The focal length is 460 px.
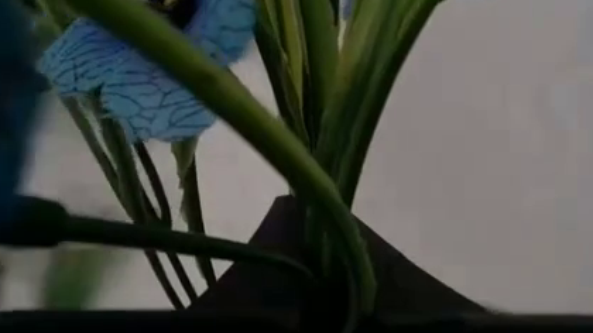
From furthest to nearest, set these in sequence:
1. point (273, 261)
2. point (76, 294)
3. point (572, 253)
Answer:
point (76, 294)
point (572, 253)
point (273, 261)

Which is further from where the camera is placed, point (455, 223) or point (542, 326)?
point (455, 223)

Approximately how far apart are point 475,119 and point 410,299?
1.148 ft

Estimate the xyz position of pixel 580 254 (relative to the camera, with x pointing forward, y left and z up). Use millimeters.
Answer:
(300, -177, -55)

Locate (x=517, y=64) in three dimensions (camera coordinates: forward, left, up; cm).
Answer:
(39.8, -18.8, 8.8)

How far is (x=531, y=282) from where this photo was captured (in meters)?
0.301

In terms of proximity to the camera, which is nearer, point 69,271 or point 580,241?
point 580,241

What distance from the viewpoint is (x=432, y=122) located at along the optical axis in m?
0.397

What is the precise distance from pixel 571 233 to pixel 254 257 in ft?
0.984

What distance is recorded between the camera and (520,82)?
38.6 cm

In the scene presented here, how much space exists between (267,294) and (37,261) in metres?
0.489

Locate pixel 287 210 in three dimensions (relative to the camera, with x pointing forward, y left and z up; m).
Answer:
(0.097, 0.002, -0.009)

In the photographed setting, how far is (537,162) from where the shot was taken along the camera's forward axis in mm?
343

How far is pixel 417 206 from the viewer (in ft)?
1.176

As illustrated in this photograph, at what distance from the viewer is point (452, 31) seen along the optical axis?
1.467 feet

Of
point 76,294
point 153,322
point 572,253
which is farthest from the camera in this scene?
point 76,294

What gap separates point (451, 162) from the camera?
36.9 centimetres

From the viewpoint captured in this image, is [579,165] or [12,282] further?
[12,282]

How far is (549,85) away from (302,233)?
0.361 meters

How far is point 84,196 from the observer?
51.1cm

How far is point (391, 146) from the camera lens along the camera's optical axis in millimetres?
398

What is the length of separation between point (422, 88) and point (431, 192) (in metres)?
0.111

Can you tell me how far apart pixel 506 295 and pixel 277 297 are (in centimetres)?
28.2
